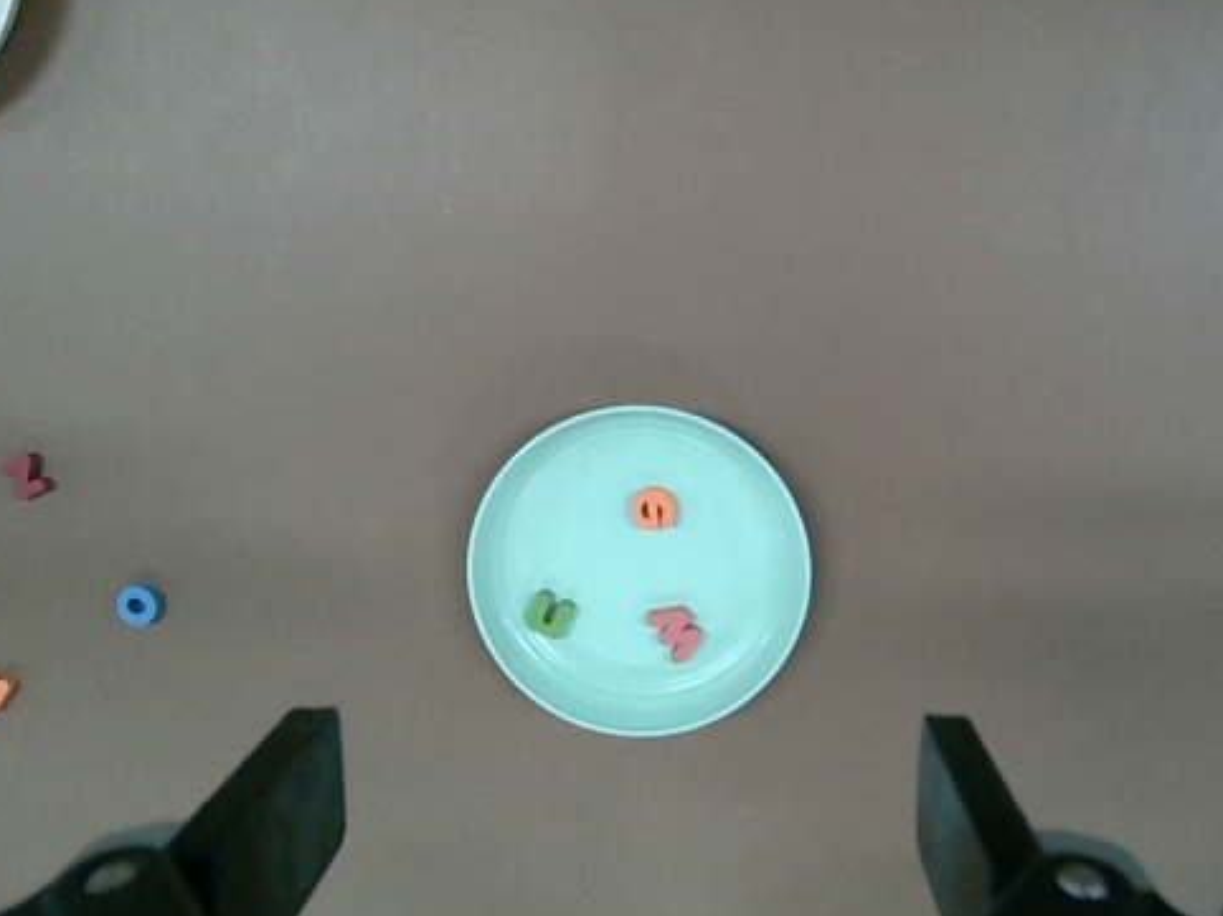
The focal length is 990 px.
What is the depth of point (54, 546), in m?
0.603
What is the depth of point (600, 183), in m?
0.561
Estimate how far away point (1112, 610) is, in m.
0.582
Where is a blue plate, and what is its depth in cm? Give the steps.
Location: (572, 567)
Opposite edges: (468, 570), (810, 570)
Size in the image = 810 - 468 = 342 px
True size ≈ 19.9 cm
Depth = focal length * true size / size in the image = 990 * 19.9 / 342 = 57.6 cm
